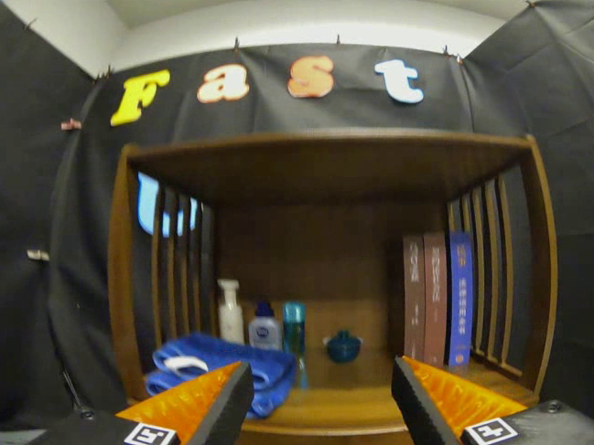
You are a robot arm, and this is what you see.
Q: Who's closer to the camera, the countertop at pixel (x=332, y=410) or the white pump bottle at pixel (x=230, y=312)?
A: It looks like the countertop is nearer.
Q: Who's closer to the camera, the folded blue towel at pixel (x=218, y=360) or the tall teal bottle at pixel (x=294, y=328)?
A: It looks like the folded blue towel is nearer.
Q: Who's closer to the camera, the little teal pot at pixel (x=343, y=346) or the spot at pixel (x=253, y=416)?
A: It looks like the spot at pixel (x=253, y=416) is nearer.
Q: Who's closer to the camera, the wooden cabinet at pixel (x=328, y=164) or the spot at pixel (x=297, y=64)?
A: It looks like the wooden cabinet at pixel (x=328, y=164) is nearer.
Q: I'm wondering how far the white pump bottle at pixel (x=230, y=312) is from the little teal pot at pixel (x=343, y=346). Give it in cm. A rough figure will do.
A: ~22 centimetres
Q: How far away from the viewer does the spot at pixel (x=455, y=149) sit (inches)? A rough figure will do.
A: Roughly 12 inches from the viewpoint.
